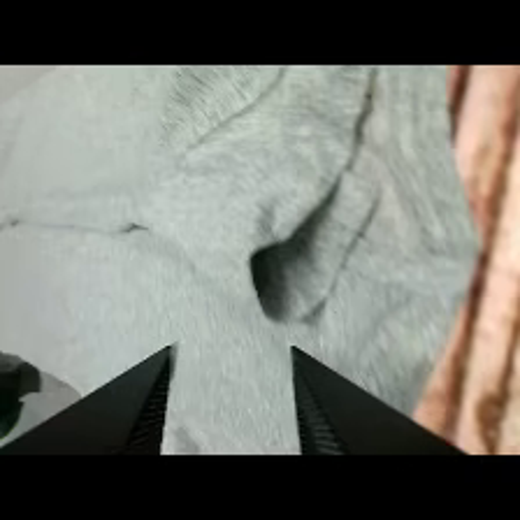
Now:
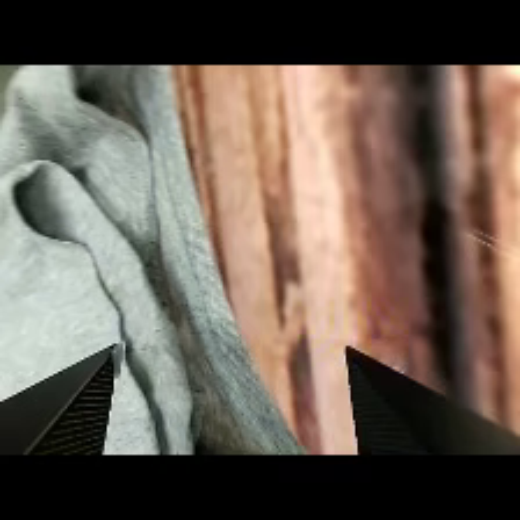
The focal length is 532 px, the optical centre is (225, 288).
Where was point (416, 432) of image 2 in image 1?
on the gripper
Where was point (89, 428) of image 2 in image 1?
on the gripper
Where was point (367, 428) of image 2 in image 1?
on the gripper
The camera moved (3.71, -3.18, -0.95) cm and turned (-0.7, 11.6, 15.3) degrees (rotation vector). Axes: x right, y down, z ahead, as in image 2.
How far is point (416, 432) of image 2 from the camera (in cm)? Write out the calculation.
Same point in image 1: it moves with the camera, so can't triangulate
Depth by eye ≈ 11.8 cm
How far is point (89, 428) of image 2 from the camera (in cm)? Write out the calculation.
Same point in image 1: it moves with the camera, so can't triangulate
Depth by eye ≈ 14.2 cm
